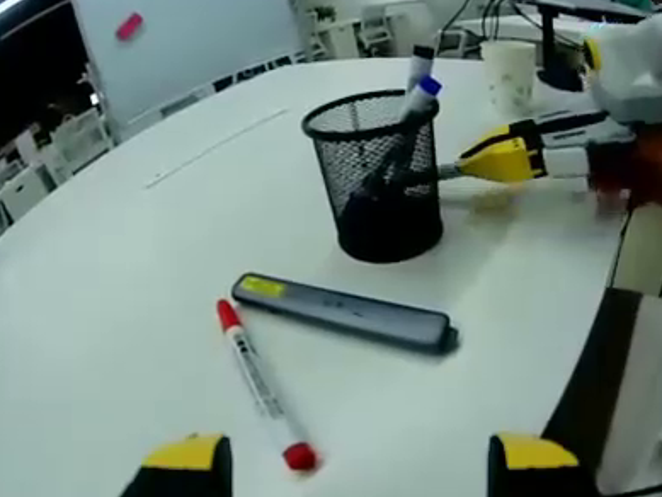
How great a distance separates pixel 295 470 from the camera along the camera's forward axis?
0.478 feet

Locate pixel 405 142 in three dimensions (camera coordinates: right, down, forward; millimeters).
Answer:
(42, -61, 195)

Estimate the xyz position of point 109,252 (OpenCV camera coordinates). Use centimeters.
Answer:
(-27.4, 0.2, 38.2)

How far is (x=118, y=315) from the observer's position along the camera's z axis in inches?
10.95

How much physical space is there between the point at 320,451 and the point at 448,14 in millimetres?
3050

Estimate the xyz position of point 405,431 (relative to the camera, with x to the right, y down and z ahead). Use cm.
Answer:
(3.4, 8.6, 15.0)

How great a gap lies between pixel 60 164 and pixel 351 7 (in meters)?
3.96

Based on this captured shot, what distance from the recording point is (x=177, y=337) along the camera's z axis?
0.781ft

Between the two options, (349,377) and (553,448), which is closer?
(553,448)

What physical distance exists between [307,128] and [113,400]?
0.23 meters

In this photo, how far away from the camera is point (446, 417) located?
150mm

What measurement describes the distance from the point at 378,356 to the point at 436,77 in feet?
2.06

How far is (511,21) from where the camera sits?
1.69 metres

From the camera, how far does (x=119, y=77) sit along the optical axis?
1.03 meters

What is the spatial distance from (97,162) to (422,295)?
3.473 ft

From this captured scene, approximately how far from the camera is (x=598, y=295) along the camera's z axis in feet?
0.57

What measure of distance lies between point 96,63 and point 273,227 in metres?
1.21

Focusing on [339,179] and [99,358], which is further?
[99,358]

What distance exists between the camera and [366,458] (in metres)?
0.14

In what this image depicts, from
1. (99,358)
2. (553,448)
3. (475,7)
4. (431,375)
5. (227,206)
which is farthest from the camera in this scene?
(475,7)

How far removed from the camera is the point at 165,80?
1.16 meters

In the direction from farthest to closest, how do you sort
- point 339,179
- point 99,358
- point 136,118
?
point 136,118
point 99,358
point 339,179
